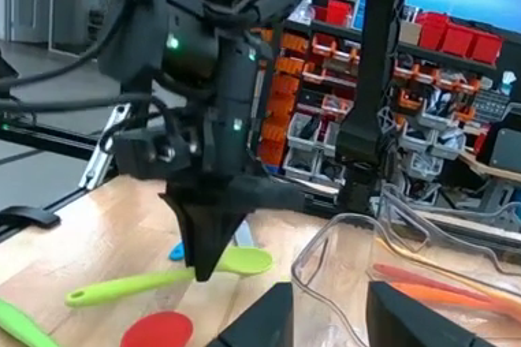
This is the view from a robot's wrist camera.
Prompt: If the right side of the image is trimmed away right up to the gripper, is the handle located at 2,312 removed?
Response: No

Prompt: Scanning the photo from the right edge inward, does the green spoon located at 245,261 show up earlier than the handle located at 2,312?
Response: Yes

